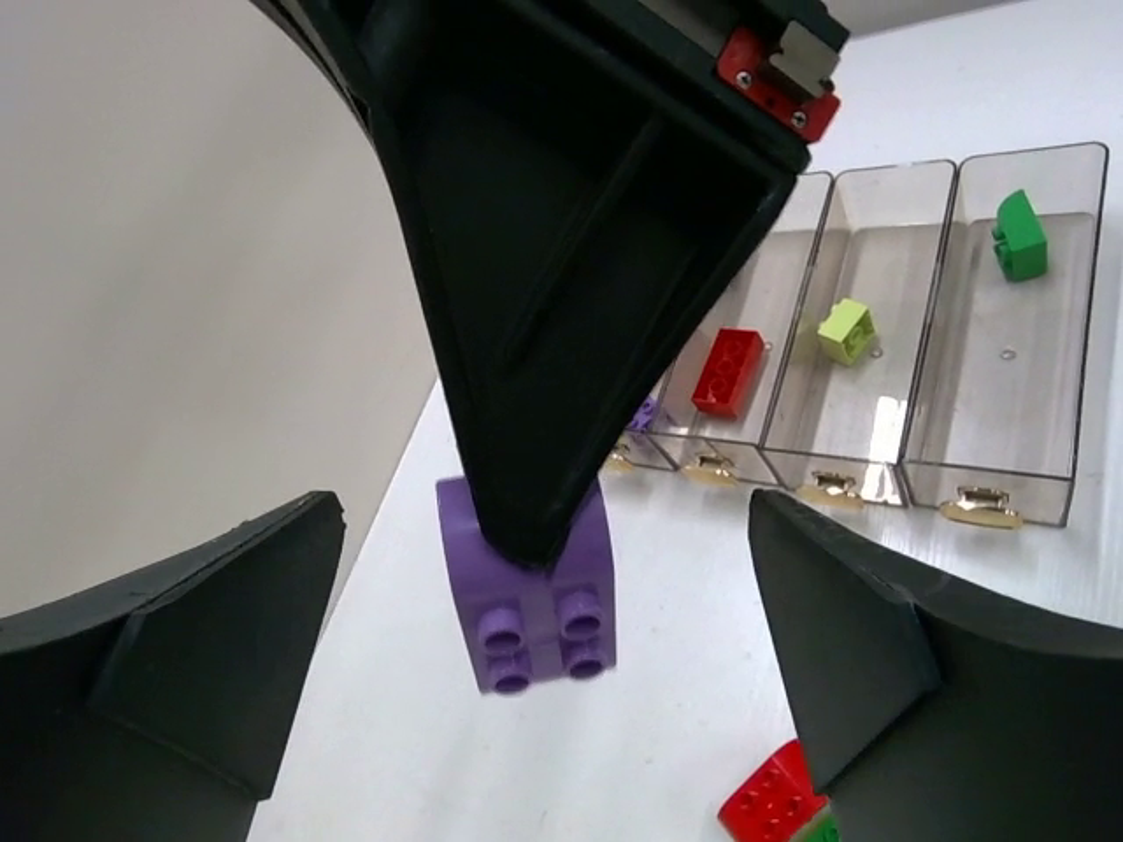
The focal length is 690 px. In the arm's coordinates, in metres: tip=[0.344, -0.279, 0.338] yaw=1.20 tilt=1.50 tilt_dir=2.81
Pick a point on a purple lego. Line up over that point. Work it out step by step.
Purple lego: pixel (536, 627)
Where the gripper would land: (846, 742)
Error right in the image ≈ -0.003 m
Error up in the image ≈ -0.026 m (measured parallel to the ground, though from here the point appears above the landing spot)
Image right, in the arm's axes = (cos(yaw), sin(yaw)) = (cos(1.20), sin(1.20)) = (0.362, 0.932)
Image up, in the arm's axes = (-sin(yaw), cos(yaw)) = (-0.932, 0.362)
Move = error right · image right + error up · image up = -0.003 · (0.362, 0.932) + (-0.026) · (-0.932, 0.362) = (0.023, -0.012) m
New position = tip + move = (0.344, -0.279) + (0.023, -0.012) = (0.367, -0.291) m
Distance to move = √(0.023² + (-0.012)²) = 0.026 m
Lined up to begin with (within 0.02 m)? 0.026 ≥ 0.02, so no
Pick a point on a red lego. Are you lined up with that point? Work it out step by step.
Red lego: pixel (730, 367)
Where the gripper would land: (846, 742)
Error right in the image ≈ -0.019 m
Error up in the image ≈ 0.252 m
Image right, in the arm's axes = (cos(yaw), sin(yaw)) = (cos(1.20), sin(1.20)) = (0.362, 0.932)
Image up, in the arm's axes = (-sin(yaw), cos(yaw)) = (-0.932, 0.362)
Move = error right · image right + error up · image up = -0.019 · (0.362, 0.932) + 0.252 · (-0.932, 0.362) = (-0.242, 0.074) m
New position = tip + move = (0.344, -0.279) + (-0.242, 0.074) = (0.102, -0.205) m
Distance to move = √((-0.242)² + 0.074²) = 0.253 m
Lined up (within 0.02 m)? 0.253 ≥ 0.02, so no
